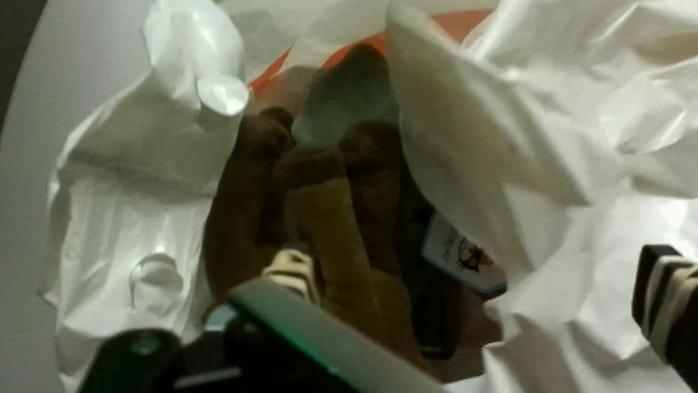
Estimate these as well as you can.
<question>In this picture, how far from the camera is the point at (270, 340)?</question>
<answer>Around 11 cm</answer>
<question>Find the distance between the white tag at pixel (454, 256) and the camera.</question>
<answer>Around 30 cm</answer>
<question>How far apart, point to point, are the point at (636, 286) and the white tag at pixel (454, 256)?</question>
<answer>Around 14 cm</answer>
<question>Identify the one closer to the camera: the point at (636, 286) or the point at (162, 146).</question>
<answer>The point at (636, 286)</answer>
